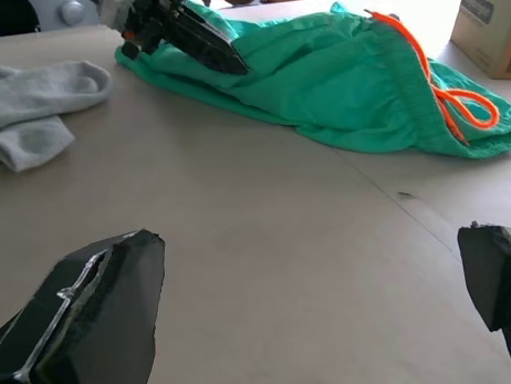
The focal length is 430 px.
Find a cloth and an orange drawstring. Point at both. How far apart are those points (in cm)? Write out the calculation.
Cloth: at (337, 76), depth ≈ 37.2 cm
Orange drawstring: at (444, 96), depth ≈ 36.3 cm
Gap in the image plane ≈ 9.1 cm
Depth gap = 37.2 − 36.3 = 0.9 cm
Straight-line distance = √(gap in the image plane² + depth gap²) = √(9.1² + 0.9²) = 9.1 cm
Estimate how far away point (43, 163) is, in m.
0.324
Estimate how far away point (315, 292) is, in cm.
24.2
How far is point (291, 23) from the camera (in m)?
0.374
